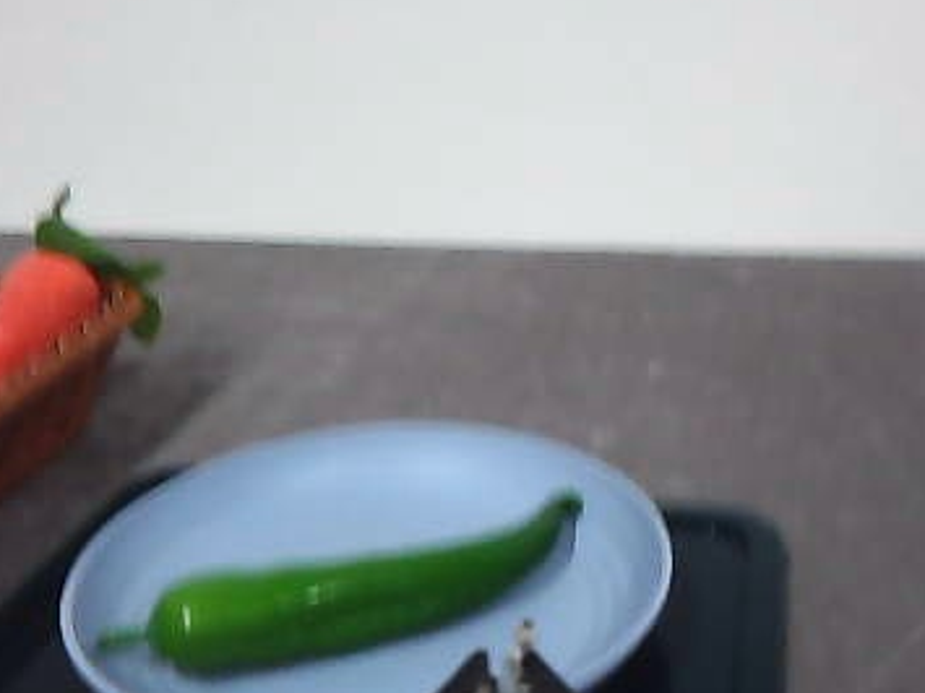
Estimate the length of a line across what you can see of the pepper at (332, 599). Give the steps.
Actual span: about 14.0 cm
Opposite edges: (145, 643), (549, 550)
Span in the image = sqrt((549 - 145)^2 + (643 - 550)^2) = 415 px
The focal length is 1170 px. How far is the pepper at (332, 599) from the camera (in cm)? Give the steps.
Distance = focal length * actual span / span in the image = 1170 * 14.0 / 415 = 39.5 cm
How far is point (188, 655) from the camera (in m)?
0.363
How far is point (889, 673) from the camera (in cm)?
37.9
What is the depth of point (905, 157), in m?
0.712
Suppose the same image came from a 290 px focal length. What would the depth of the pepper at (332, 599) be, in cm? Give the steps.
Distance = focal length * actual span / span in the image = 290 * 14.0 / 415 = 9.8 cm
